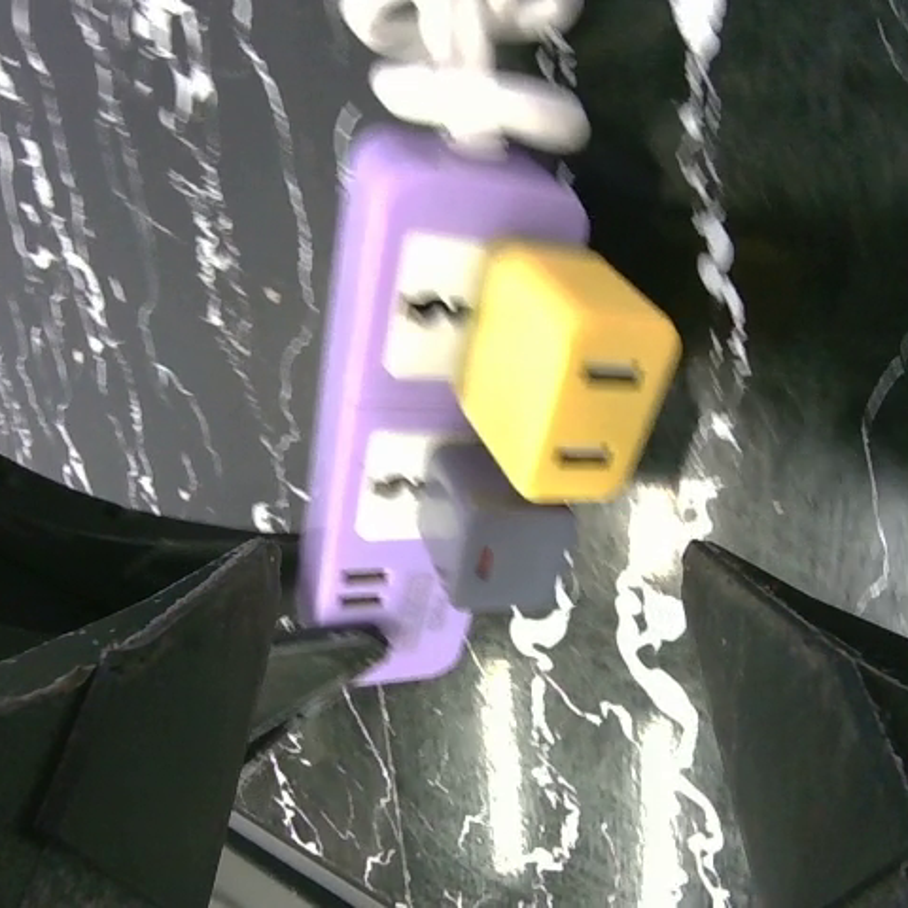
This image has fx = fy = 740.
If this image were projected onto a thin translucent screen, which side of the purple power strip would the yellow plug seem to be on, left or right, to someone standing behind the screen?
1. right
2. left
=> 2.
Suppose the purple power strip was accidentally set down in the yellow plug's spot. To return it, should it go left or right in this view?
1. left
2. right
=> 1.
